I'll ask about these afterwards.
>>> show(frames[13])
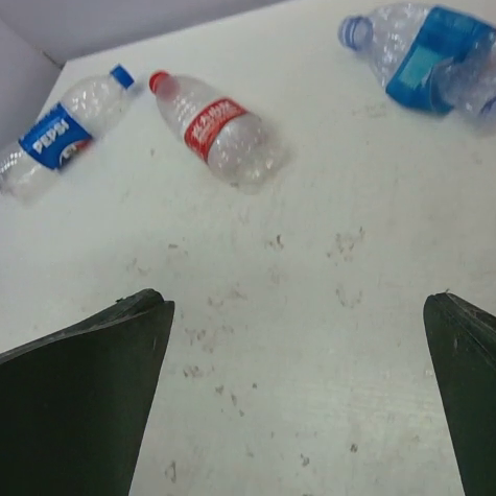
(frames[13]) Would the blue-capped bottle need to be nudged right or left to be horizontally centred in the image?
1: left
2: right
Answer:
1
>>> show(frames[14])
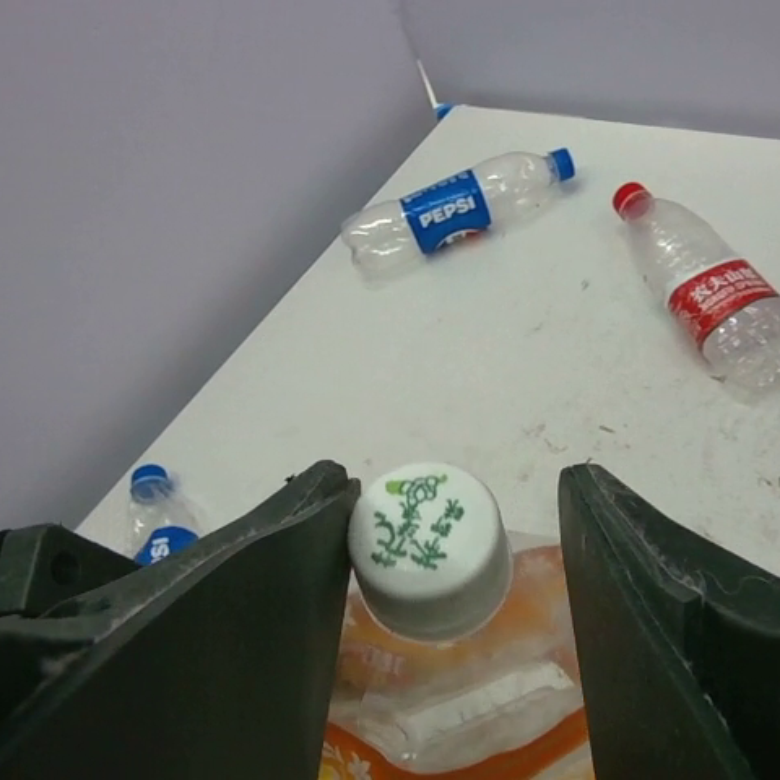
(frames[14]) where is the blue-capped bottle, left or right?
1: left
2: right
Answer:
1
